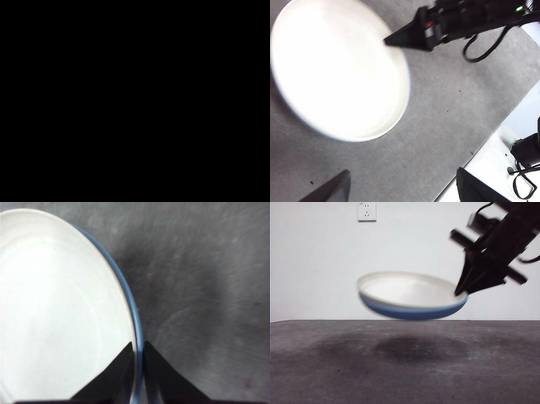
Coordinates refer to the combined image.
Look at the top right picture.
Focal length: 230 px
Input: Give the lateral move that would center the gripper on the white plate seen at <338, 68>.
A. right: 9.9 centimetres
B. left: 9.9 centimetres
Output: B. left: 9.9 centimetres
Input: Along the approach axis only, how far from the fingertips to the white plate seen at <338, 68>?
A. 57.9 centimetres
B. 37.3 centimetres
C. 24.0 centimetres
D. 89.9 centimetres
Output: C. 24.0 centimetres
